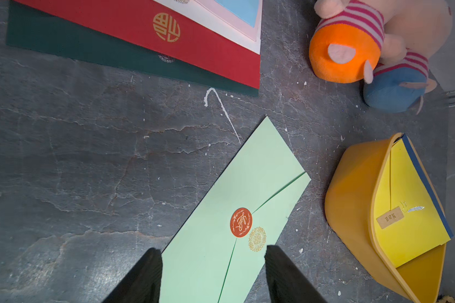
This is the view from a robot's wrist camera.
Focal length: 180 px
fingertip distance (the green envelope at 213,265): 10.6 cm.
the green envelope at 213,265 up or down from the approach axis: Down.
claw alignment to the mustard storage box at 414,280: Right by 32.0 cm, down by 20.9 cm.
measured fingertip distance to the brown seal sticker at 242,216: 11.5 cm.
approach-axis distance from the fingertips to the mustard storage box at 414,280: 11.3 cm.
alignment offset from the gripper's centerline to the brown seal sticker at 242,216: Right by 3.2 cm, down by 6.1 cm.
